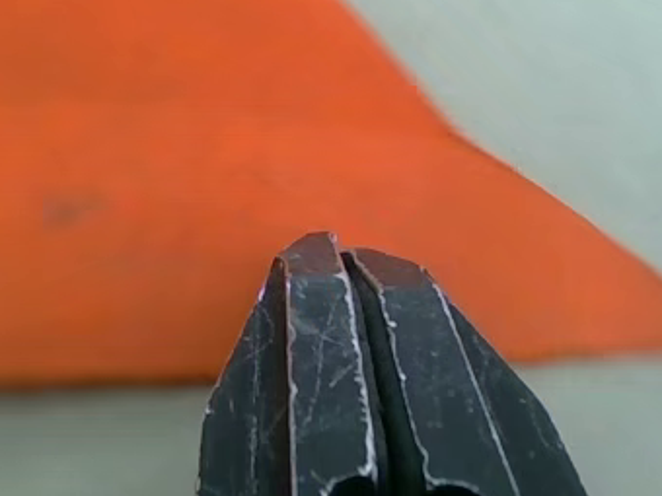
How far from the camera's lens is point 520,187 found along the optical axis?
132 mm

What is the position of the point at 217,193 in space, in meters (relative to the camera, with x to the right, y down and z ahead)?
(-0.017, -0.008, 0.113)

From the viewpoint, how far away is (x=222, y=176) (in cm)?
11.5

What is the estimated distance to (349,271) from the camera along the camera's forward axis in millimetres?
83

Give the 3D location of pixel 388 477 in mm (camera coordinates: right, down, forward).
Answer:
(4, 18, 62)

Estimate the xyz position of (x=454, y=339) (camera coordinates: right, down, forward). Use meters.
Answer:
(0.011, 0.008, 0.072)

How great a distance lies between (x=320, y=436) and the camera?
6.2cm

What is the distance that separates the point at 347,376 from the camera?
6.7 cm

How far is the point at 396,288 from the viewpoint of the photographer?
77 mm

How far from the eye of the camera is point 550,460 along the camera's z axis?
2.53 inches

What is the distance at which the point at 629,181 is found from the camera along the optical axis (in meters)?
0.14

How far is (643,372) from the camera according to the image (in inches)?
4.62
